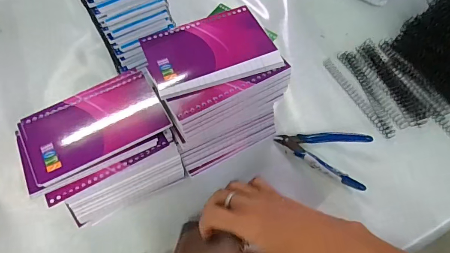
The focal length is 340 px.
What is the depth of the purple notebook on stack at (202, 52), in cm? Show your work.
Edge pixels: (147, 69), (267, 35)
True size across the view ~ 13.3 cm
Size in the image = sqrt((267 - 147)**2 + (69 - 35)**2) = 125 px
Depth = focal length * true size / size in the image = 340 * 13.3 / 125 = 36.2 cm
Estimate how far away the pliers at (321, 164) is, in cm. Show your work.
Edge pixels: (274, 136), (366, 190)
True size across the view ~ 13.5 cm
Size in the image = sqrt((366 - 274)**2 + (190 - 136)**2) = 107 px
Depth = focal length * true size / size in the image = 340 * 13.5 / 107 = 42.9 cm
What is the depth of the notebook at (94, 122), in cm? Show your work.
Edge pixels: (26, 155), (158, 97)
True size across the view ~ 14.7 cm
Size in the image = sqrt((158 - 26)**2 + (155 - 97)**2) = 144 px
Depth = focal length * true size / size in the image = 340 * 14.7 / 144 = 34.7 cm
